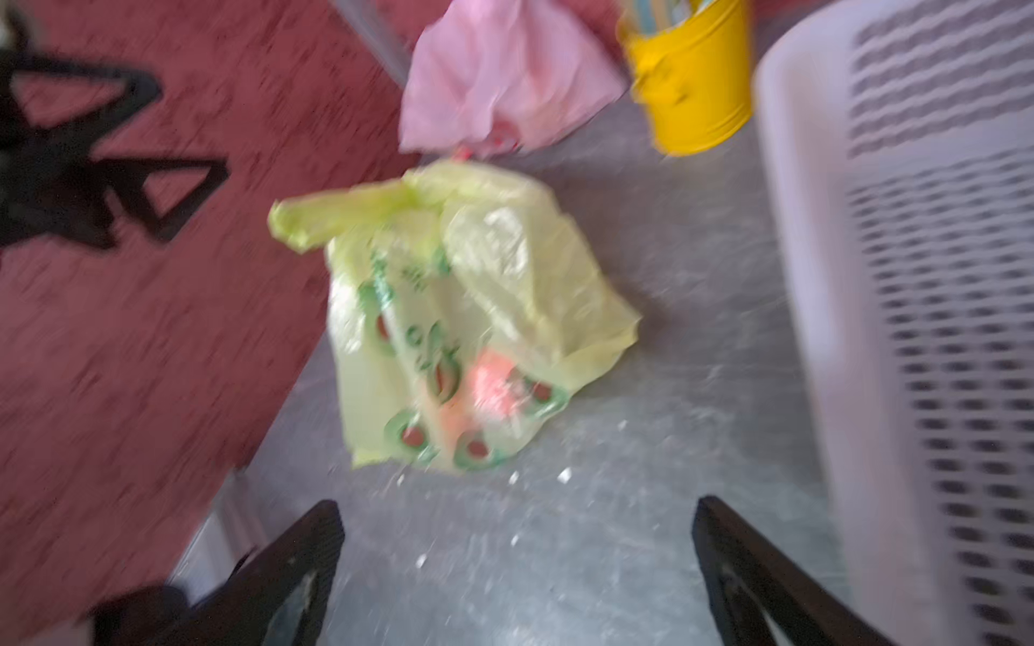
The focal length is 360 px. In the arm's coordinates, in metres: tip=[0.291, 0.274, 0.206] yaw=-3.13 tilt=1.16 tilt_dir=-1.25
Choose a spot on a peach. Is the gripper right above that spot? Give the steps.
Peach: pixel (493, 379)
Where the gripper would land: (689, 557)
Gap right in the image: about -0.097 m
Gap up in the image: about 0.106 m
Image right, in the arm's axes = (cos(yaw), sin(yaw)) = (cos(-3.13), sin(-3.13)) = (-1.000, -0.012)
Image up, in the arm's axes = (-sin(yaw), cos(yaw)) = (0.012, -1.000)
Move = gap right * image right + gap up * image up = -0.097 * (-1.000, -0.012) + 0.106 * (0.012, -1.000) = (0.098, -0.105) m
Goal = tip + move = (0.291, 0.274) + (0.098, -0.105) = (0.389, 0.169) m
Distance to move = sqrt(0.098^2 + (-0.105)^2) = 0.144 m
Lined up (within 0.02 m)? 0.144 >= 0.02, so no
